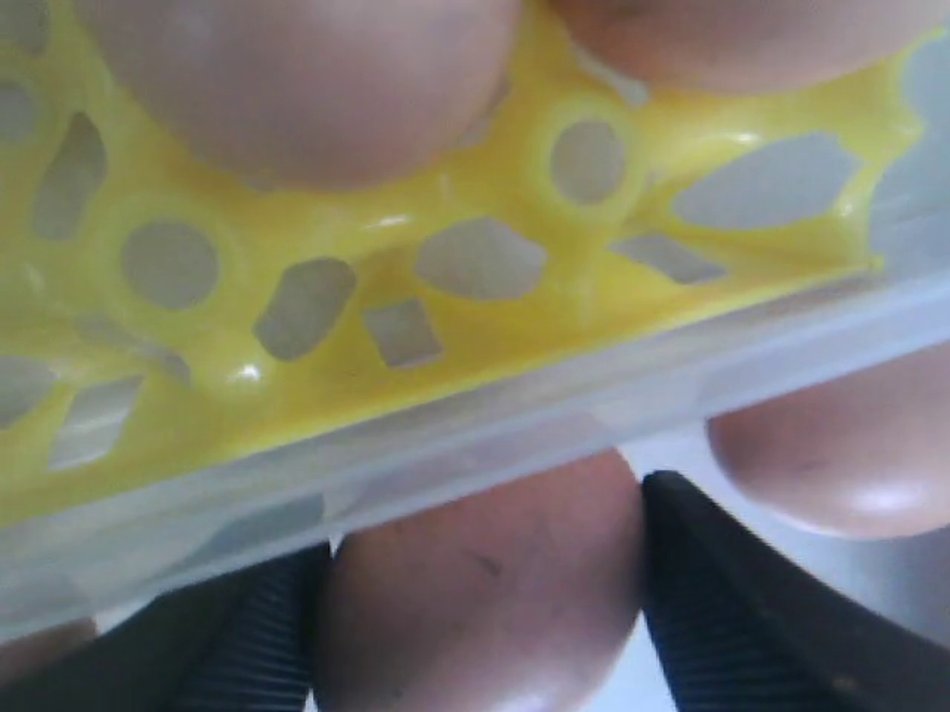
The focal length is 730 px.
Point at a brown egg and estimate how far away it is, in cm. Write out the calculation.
Location: (490, 601)
Opposite edges: (330, 582), (639, 582)
Span in pixels = 639 - 330 = 309 px
Actual span: about 4.3 cm
Depth = focal length * actual span / span in pixels = 730 * 4.3 / 309 = 10.2 cm
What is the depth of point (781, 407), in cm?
11.0
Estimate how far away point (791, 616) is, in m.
0.076
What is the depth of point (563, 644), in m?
0.094
